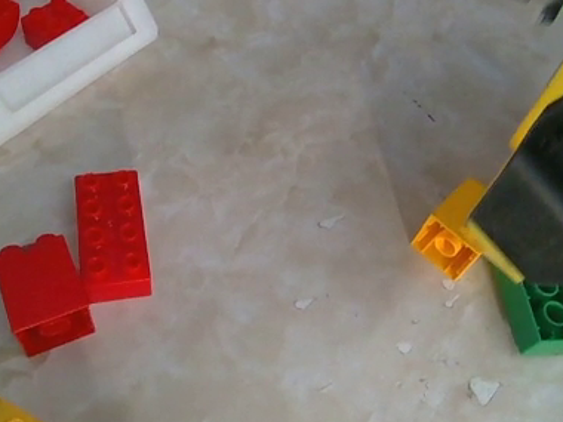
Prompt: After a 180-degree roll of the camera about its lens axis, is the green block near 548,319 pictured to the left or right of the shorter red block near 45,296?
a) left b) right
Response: a

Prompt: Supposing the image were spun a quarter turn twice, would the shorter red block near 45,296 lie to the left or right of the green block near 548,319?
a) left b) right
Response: b

